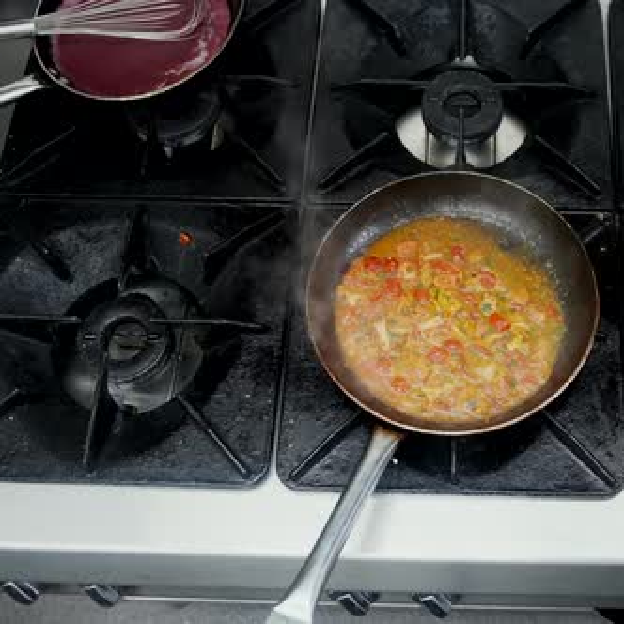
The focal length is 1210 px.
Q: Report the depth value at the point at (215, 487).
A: approximately 100.9 cm
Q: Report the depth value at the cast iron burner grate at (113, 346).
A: approximately 104.9 cm
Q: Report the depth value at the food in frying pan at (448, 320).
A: approximately 108.0 cm
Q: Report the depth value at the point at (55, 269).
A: approximately 108.2 cm
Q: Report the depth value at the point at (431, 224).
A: approximately 113.0 cm
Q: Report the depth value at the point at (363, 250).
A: approximately 111.2 cm
